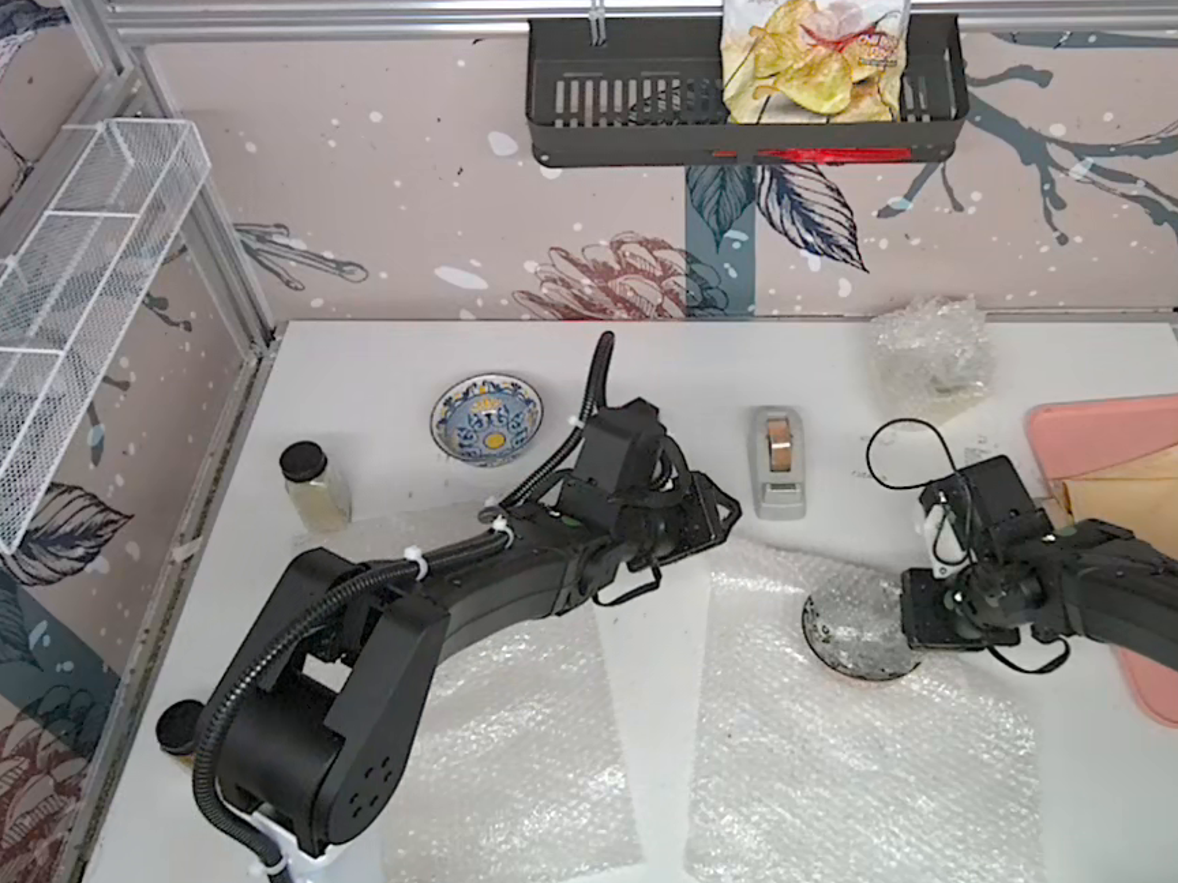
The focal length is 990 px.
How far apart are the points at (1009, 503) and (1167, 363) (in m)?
0.591
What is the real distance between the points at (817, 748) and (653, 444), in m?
0.334
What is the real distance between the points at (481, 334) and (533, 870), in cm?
66.4
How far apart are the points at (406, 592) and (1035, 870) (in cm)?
59.6
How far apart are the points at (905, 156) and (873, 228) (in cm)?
26.1
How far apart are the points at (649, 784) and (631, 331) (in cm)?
58.0
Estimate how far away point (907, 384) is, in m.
1.060
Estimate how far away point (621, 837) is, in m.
0.837
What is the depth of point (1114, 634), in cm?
63.0
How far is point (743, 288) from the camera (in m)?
1.243
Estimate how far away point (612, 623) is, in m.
0.969
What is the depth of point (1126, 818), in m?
0.846
